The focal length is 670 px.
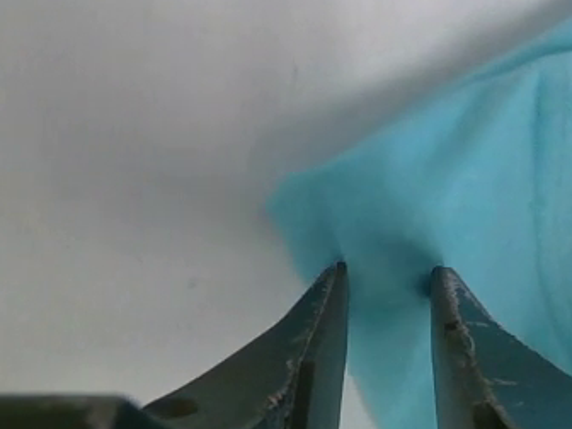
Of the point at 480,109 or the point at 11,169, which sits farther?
the point at 480,109

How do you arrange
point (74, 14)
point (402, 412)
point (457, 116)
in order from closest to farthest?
point (74, 14) < point (457, 116) < point (402, 412)

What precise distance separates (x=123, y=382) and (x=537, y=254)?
0.11 meters

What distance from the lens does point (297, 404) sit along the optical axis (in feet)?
0.27

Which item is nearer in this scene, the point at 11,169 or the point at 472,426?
the point at 472,426

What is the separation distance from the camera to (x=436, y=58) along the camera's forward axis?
0.15 m

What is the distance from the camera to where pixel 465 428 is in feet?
0.26

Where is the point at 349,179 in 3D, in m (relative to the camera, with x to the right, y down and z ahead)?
(0.014, -0.008, 0.147)

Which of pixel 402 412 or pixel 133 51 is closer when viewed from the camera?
pixel 133 51

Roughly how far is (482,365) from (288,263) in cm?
7.3

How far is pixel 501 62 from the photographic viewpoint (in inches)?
6.17

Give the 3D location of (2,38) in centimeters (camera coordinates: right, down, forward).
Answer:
(-4.9, -3.1, 12.3)

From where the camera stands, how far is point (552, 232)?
0.17 m

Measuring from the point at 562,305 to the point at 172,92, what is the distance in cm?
12.1

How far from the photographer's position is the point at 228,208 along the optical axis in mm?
146

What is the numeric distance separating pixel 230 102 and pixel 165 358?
0.06 metres

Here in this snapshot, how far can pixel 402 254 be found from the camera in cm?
15.6

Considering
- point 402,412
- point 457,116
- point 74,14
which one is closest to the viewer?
point 74,14

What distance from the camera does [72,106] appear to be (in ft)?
0.43

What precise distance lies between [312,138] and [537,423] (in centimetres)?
9.5

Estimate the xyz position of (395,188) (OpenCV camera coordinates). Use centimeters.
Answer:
(2.5, -0.6, 15.0)

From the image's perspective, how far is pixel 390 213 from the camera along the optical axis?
0.499ft
